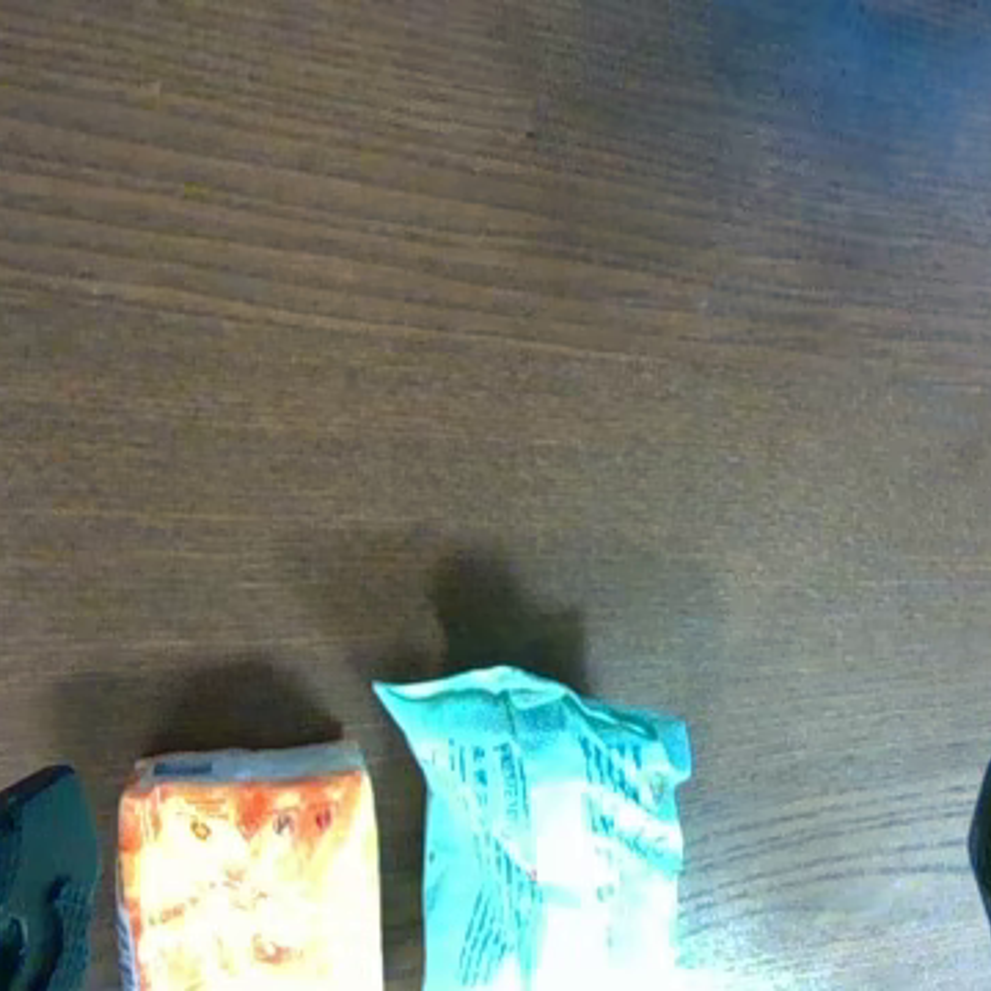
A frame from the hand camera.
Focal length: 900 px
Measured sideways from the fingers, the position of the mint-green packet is 0.5 cm to the right.
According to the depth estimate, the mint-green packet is 19.2 cm from the camera.
